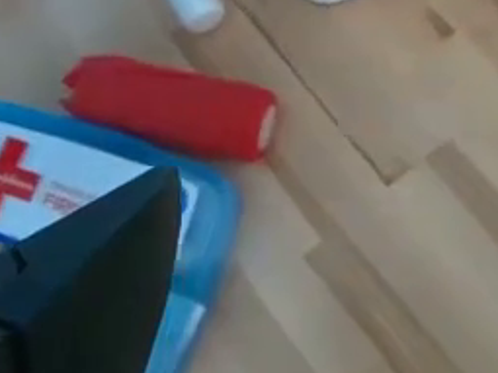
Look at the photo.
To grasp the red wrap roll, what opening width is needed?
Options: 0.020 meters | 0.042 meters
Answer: 0.042 meters
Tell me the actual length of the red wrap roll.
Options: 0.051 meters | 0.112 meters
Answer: 0.112 meters
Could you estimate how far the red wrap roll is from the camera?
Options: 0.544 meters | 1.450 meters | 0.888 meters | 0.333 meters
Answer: 0.333 meters
